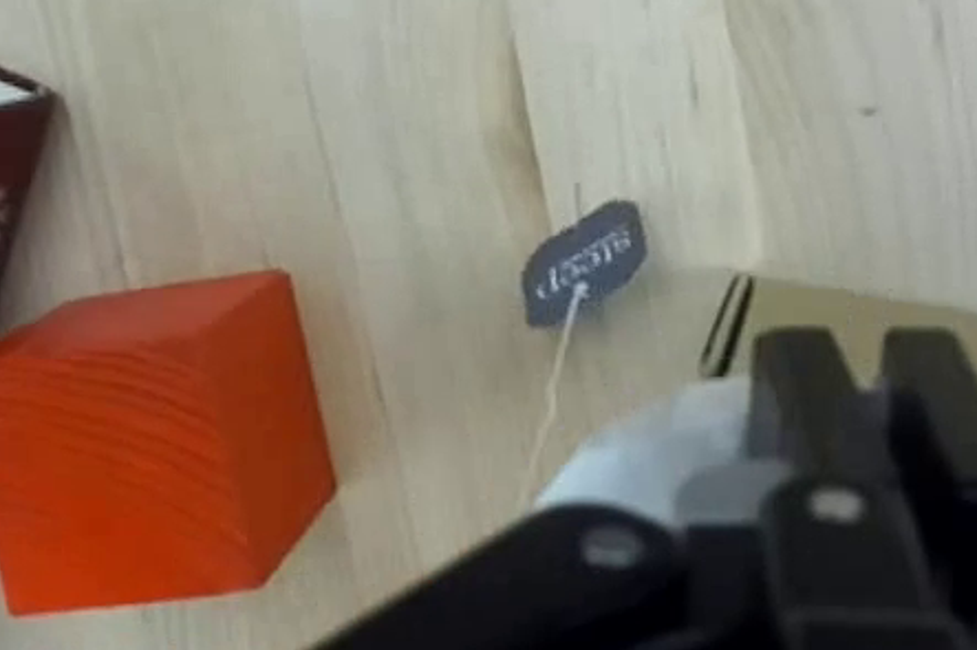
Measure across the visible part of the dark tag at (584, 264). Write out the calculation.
Real span: about 2.9 cm
Opposite edges: (526, 302), (643, 227)
Apparent span = sqrt((643 - 526)^2 + (302 - 227)^2) = 139 px
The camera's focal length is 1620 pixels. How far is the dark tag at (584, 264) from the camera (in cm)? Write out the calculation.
Distance = focal length * real span / apparent span = 1620 * 2.9 / 139 = 33.8 cm
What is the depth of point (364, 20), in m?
0.32
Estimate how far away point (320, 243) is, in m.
0.34
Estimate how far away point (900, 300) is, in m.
0.32
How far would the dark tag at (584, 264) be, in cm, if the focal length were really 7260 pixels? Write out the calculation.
Distance = focal length * real span / apparent span = 7260 * 2.9 / 139 = 151.5 cm
